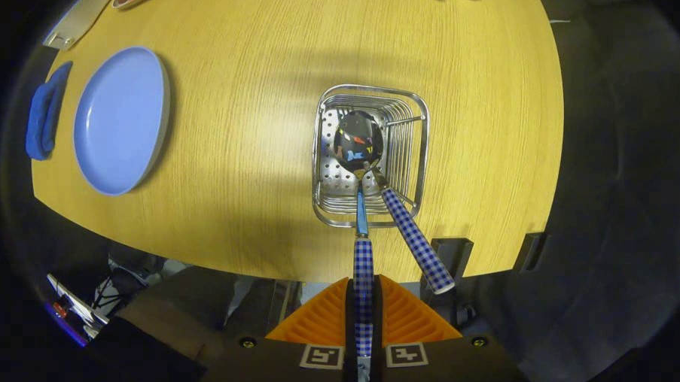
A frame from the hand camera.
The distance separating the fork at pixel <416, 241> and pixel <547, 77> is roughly 37.2 cm.
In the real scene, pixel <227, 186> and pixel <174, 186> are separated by 7.5 cm, point to point.
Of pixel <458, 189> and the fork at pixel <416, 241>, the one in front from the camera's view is the fork at pixel <416, 241>.
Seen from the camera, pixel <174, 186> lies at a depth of 24.6 cm.
